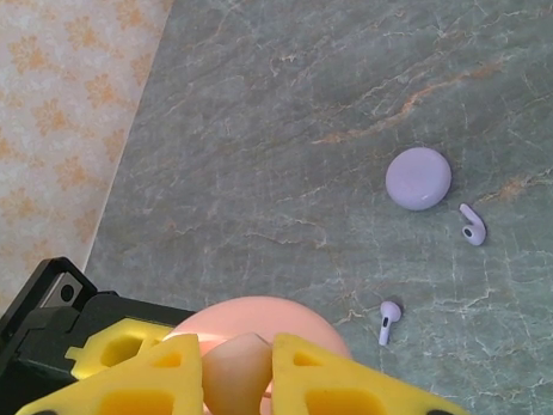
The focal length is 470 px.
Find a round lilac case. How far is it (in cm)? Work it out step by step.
Position in the image: (419, 175)
Endpoints: (386, 178), (450, 178)
Size in the image = 450 - 386 = 64 px
Real size ≈ 4.7 cm
Distance from the camera = focal length · real size / size in the image = 470 · 4.7 / 64 = 34.5 cm
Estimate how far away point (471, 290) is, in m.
0.32
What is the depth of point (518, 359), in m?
0.29
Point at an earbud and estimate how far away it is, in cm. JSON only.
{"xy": [475, 233], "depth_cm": 32.0}
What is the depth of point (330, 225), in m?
0.42
